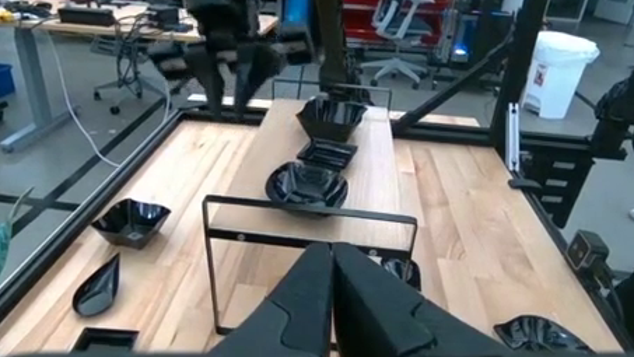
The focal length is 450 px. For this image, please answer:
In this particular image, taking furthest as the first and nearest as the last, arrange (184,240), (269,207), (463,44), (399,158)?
(463,44), (399,158), (184,240), (269,207)

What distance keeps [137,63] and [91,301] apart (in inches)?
115.11

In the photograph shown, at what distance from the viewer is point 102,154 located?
2.62m

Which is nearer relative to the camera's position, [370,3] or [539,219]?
[539,219]

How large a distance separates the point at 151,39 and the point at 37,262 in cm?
189.5

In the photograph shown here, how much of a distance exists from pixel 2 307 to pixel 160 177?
1.173ft

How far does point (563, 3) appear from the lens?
5.25 m

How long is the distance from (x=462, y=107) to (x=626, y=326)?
327.6 cm

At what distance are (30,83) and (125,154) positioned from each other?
75.0 cm

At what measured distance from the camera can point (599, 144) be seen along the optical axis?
1039 mm

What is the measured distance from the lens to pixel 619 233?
2321 mm

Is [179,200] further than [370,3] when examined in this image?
No

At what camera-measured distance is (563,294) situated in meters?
0.62

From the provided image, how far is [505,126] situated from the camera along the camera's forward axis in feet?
3.31

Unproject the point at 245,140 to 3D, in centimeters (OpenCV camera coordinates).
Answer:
(-15.5, -8.1, 97.6)

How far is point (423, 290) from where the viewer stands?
604 mm

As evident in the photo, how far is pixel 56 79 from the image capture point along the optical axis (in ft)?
10.29

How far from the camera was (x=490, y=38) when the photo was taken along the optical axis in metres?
3.75

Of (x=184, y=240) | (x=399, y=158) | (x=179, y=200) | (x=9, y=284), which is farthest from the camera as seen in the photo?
(x=399, y=158)

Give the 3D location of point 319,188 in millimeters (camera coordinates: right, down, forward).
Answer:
(2, 10, 469)

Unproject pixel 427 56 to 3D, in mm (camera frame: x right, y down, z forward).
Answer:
(953, -1056, 4012)

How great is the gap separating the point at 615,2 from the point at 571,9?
48.5cm

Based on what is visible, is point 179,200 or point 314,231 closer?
point 314,231
